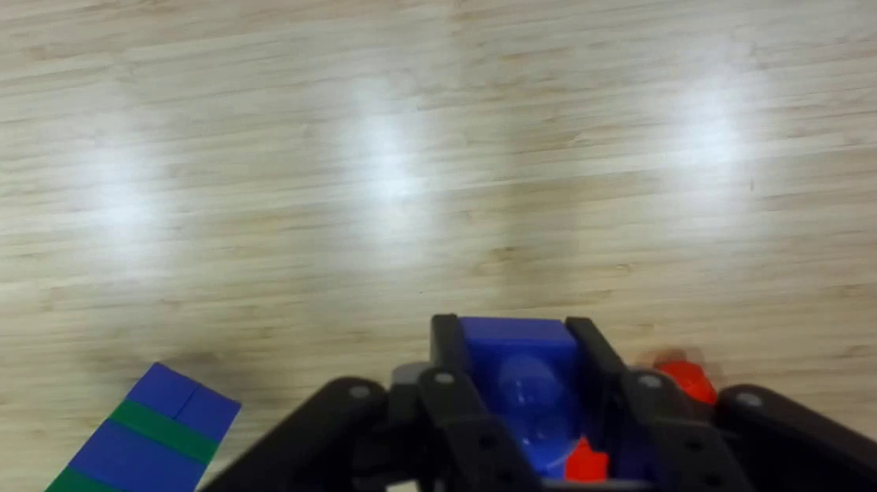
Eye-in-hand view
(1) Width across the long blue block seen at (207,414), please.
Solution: 3.0cm.
